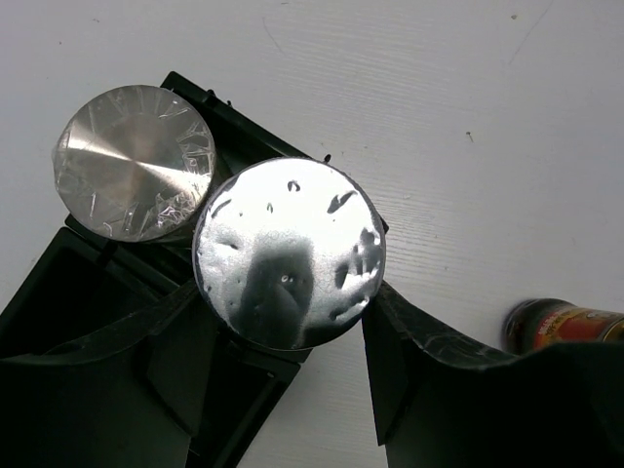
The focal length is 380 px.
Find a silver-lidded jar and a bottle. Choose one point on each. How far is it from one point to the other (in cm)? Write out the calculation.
Silver-lidded jar: at (289, 243), depth ~ 11.1 cm
Bottle: at (538, 322), depth ~ 27.3 cm
Offset across the image ~ 18.3 cm
Depth offset = 27.3 - 11.1 = 16.2 cm
Distance = sqrt(offset across the image**2 + depth offset**2) = sqrt(18.3**2 + 16.2**2) = 24.4 cm
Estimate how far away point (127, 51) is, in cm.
32.8
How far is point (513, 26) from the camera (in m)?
0.332
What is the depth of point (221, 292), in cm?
11.1
